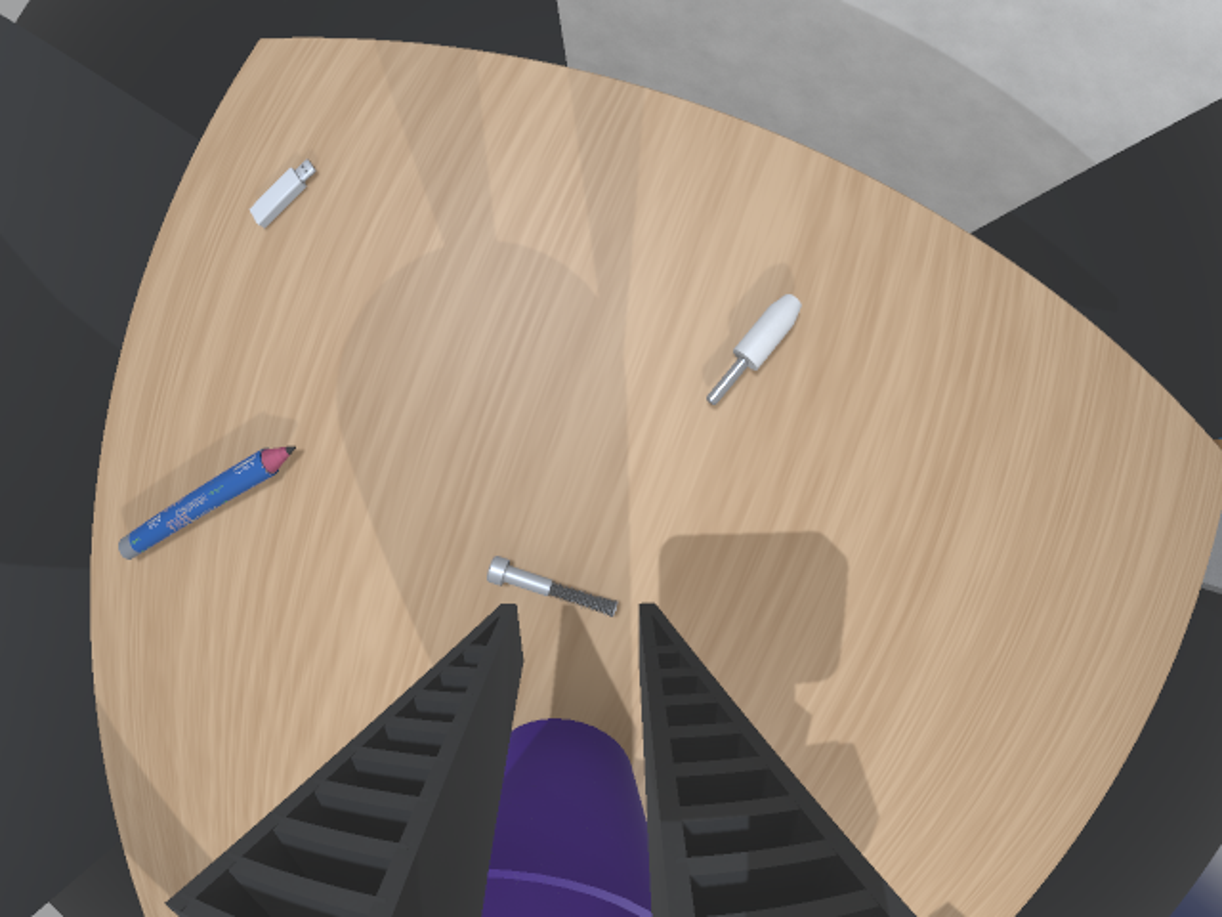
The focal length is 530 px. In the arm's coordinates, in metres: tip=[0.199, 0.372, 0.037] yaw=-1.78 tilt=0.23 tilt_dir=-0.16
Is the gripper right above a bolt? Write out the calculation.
Bolt: pixel (545, 587)
Going straight down, the gripper lands at: (590, 579)
Error right in the image ≈ -0.014 m
Error up in the image ≈ 0.000 m
Image right, in the arm's axes = (cos(yaw), sin(yaw)) = (cos(-1.78), sin(-1.78)) = (-0.208, -0.978)
Image up, in the arm's axes = (-sin(yaw), cos(yaw)) = (0.978, -0.208)
Move = error right × image right + error up × image up = -0.014 × (-0.208, -0.978) + 0.000 × (0.978, -0.208) = (0.003, 0.014) m
Target = tip + move = (0.199, 0.372) + (0.003, 0.014) = (0.202, 0.386) m
Distance to move = √(0.003² + 0.014²) = 0.014 m
Lined up (within 0.02 m)? 0.014 < 0.02, so yes
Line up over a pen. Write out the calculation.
Pen: pixel (205, 499)
Going straight down, the gripper lands at: (590, 579)
Error right in the image ≈ -0.152 m
Error up in the image ≈ 0.028 m
Image right, in the arm's axes = (cos(yaw), sin(yaw)) = (cos(-1.78), sin(-1.78)) = (-0.208, -0.978)
Image up, in the arm's axes = (-sin(yaw), cos(yaw)) = (0.978, -0.208)
Move = error right × image right + error up × image up = -0.152 × (-0.208, -0.978) + 0.028 × (0.978, -0.208) = (0.059, 0.143) m
Target = tip + move = (0.199, 0.372) + (0.059, 0.143) = (0.258, 0.515) m
Distance to move = √(0.059² + 0.143²) = 0.155 m
Lined up to begin with (within 0.02 m)? 0.155 ≥ 0.02, so no
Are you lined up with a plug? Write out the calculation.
Plug: pixel (758, 342)
Going straight down, the gripper lands at: (590, 579)
Error right in the image ≈ 0.054 m
Error up in the image ≈ 0.077 m
Image right, in the arm's axes = (cos(yaw), sin(yaw)) = (cos(-1.78), sin(-1.78)) = (-0.208, -0.978)
Image up, in the arm's axes = (-sin(yaw), cos(yaw)) = (0.978, -0.208)
Move = error right × image right + error up × image up = 0.054 × (-0.208, -0.978) + 0.077 × (0.978, -0.208) = (0.064, -0.069) m
Target = tip + move = (0.199, 0.372) + (0.064, -0.069) = (0.263, 0.303) m
Distance to move = √(0.064² + (-0.069)²) = 0.094 m
Lined up (within 0.02 m)? 0.094 ≥ 0.02, so no
